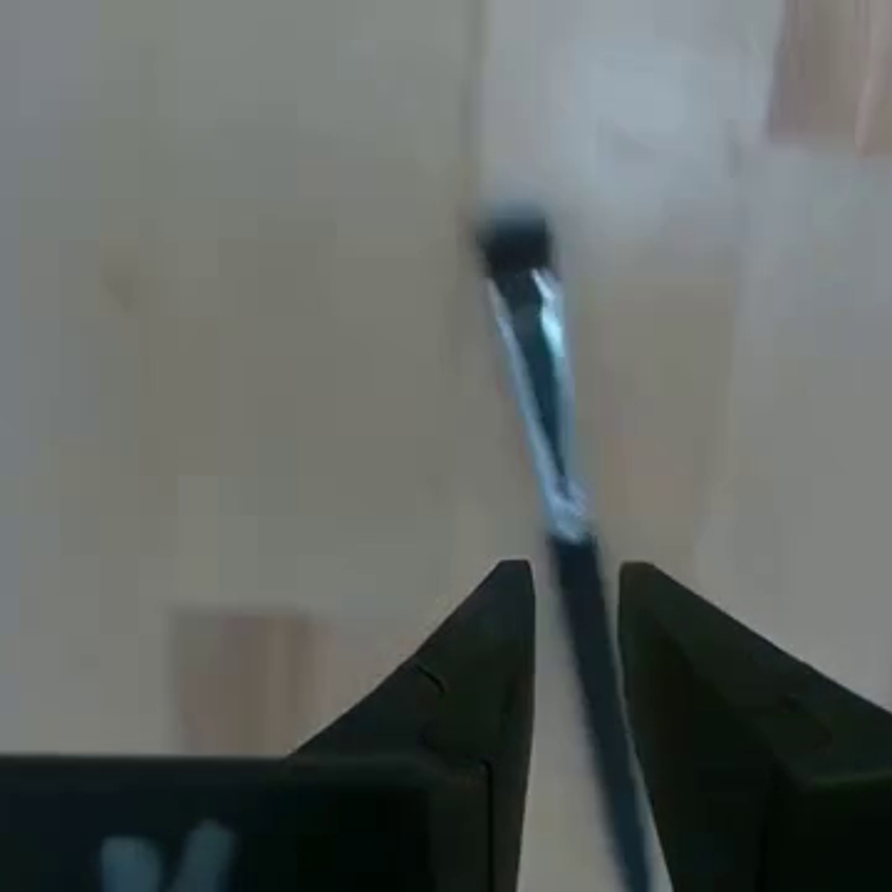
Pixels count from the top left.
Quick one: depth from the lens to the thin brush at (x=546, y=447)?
5.2 inches
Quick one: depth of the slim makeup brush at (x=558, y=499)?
5.3 inches
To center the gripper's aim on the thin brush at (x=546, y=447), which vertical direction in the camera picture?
up
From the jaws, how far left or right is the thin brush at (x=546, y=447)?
left: 0.1 inches
